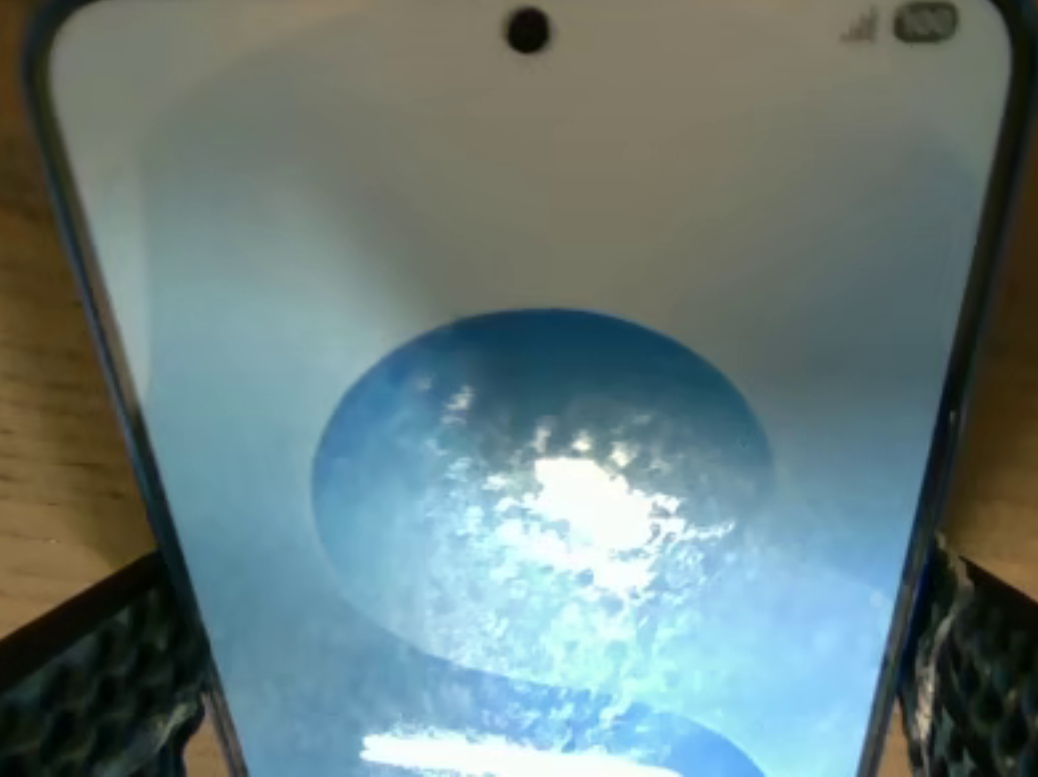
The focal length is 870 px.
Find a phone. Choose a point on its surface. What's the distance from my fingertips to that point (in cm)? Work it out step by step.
Where the fingertips would meet: pixel (550, 604), depth ≈ 9.5 cm
Phone: pixel (536, 216), depth ≈ 6.9 cm
Forward = object depth − fingertip depth = 6.9 − 9.5 = -2.6 cm
Right of the fingertips ≈ -0.1 cm
Down from the fingertips ≈ -4.0 cm
Total distance = √(forward² + right² + down²) = √((-2.6)² + (-0.1)² + (-4.0)²) = 4.8 cm
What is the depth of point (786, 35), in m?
0.063
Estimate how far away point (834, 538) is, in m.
0.082
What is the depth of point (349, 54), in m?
0.064
